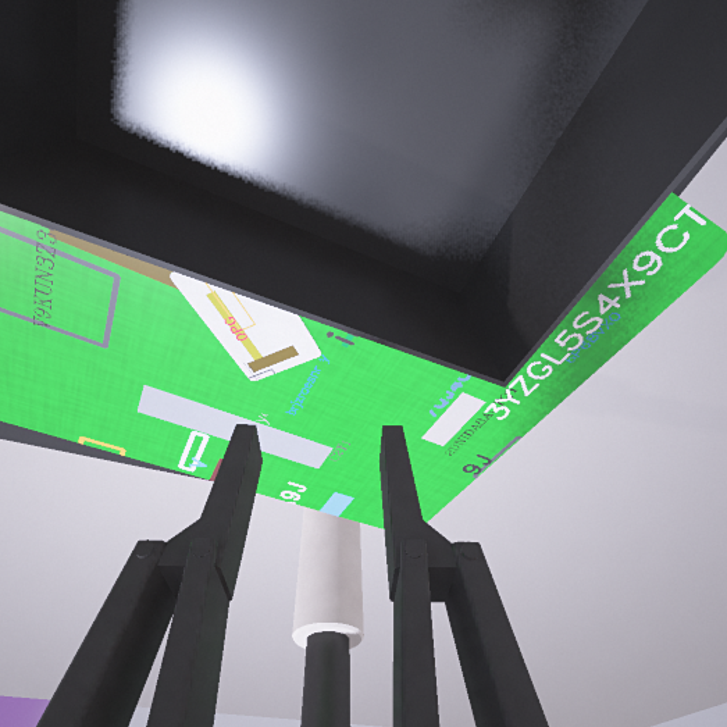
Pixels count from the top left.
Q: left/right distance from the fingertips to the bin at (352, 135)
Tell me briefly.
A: Just about 1.2 cm to the right.
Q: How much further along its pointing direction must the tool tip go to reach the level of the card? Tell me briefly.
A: 10.6 cm in the pointing direction.
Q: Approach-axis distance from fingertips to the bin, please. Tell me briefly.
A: 10.5 cm forward.
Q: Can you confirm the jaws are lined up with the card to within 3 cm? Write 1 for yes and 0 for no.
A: 0
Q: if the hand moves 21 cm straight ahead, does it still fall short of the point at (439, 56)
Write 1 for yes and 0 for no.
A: 0
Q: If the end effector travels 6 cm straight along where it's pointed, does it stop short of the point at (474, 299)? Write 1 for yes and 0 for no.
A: 1
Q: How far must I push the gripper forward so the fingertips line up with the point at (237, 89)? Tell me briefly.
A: Still 10.5 cm.
